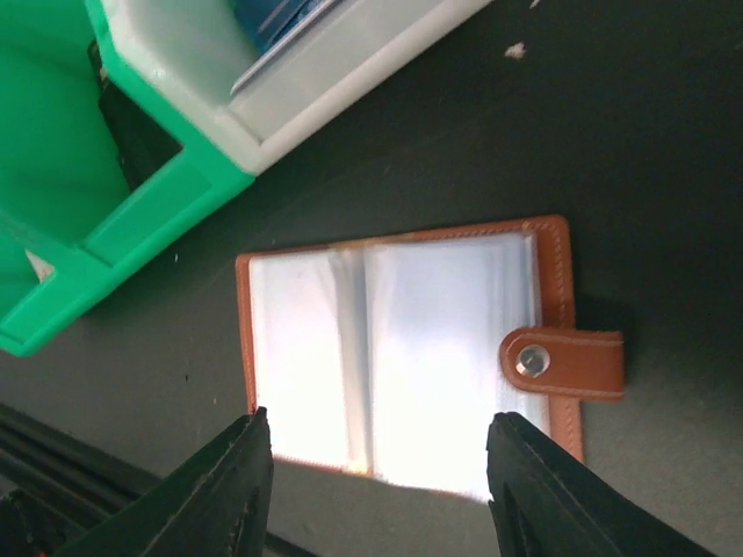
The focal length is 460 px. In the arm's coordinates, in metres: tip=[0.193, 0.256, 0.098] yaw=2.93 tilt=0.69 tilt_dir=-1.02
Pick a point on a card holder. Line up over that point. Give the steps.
Card holder: pixel (563, 364)
Going straight down, the gripper lands at: (488, 376)
Gap right in the picture: about 0.027 m
Gap up in the picture: about 0.008 m
Picture right, in the arm's axes = (cos(yaw), sin(yaw)) = (cos(2.93), sin(2.93)) = (-0.978, 0.210)
Picture up, in the arm's axes = (-sin(yaw), cos(yaw)) = (-0.210, -0.978)
Move = gap right * picture right + gap up * picture up = 0.027 * (-0.978, 0.210) + 0.008 * (-0.210, -0.978) = (-0.028, -0.002) m
New position = tip + move = (0.193, 0.256) + (-0.028, -0.002) = (0.165, 0.254) m
Distance to move = sqrt((-0.028)^2 + (-0.002)^2) = 0.028 m
Lined up already (within 0.02 m)? 0.028 >= 0.02, so no
